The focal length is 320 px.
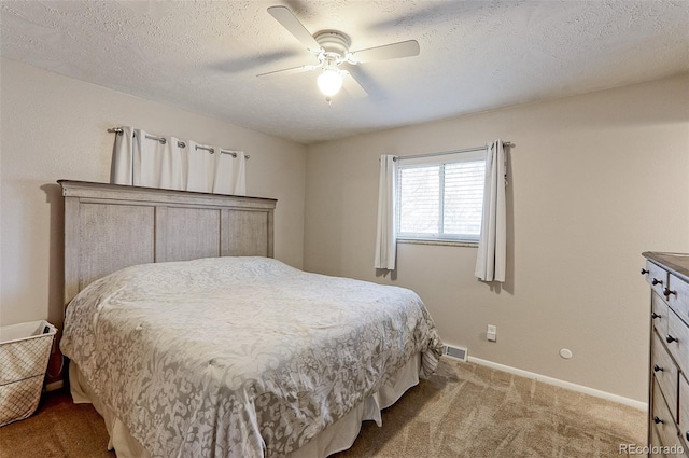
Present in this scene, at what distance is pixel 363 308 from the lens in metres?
2.04

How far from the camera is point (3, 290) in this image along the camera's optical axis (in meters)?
2.21

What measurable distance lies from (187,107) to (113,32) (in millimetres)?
1212

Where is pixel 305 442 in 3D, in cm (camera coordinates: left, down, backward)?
(17, 94, -140)

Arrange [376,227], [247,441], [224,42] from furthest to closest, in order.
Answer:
1. [376,227]
2. [224,42]
3. [247,441]

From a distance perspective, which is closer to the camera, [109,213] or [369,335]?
[369,335]

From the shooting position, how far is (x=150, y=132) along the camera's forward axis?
9.55 feet

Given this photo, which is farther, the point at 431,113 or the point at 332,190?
the point at 332,190

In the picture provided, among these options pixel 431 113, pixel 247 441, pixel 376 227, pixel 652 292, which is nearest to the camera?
pixel 247 441

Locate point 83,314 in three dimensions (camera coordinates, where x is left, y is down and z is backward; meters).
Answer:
(1.76, 0.57, -2.14)

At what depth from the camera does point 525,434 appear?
200 centimetres

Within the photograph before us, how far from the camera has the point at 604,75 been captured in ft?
7.49

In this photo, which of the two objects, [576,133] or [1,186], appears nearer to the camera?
[1,186]

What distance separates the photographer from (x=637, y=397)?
7.80ft

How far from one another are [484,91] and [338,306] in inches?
81.9

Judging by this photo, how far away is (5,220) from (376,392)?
278 cm

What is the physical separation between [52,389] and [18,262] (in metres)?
0.99

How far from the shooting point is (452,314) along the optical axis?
3248mm

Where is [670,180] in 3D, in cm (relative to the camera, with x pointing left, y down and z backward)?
(-234, -35, -228)

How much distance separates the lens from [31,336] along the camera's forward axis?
208cm

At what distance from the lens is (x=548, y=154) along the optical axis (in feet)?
8.99

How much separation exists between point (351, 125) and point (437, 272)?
1.86m

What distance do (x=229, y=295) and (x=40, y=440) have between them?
1.29 metres
